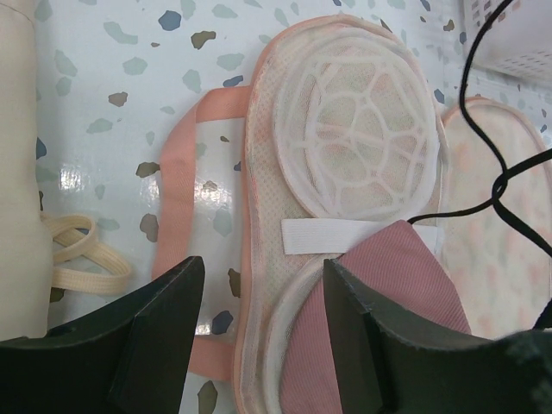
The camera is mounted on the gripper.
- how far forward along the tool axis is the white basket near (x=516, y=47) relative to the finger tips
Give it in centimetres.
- Roughly 22.1 centimetres.
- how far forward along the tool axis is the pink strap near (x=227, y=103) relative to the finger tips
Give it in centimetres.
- Roughly 12.1 centimetres.
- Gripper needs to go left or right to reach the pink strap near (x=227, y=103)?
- The answer is left.
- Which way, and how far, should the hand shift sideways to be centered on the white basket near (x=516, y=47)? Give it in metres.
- From here, 0.217 metres to the right.
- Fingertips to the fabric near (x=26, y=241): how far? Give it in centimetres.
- Roughly 9.9 centimetres.
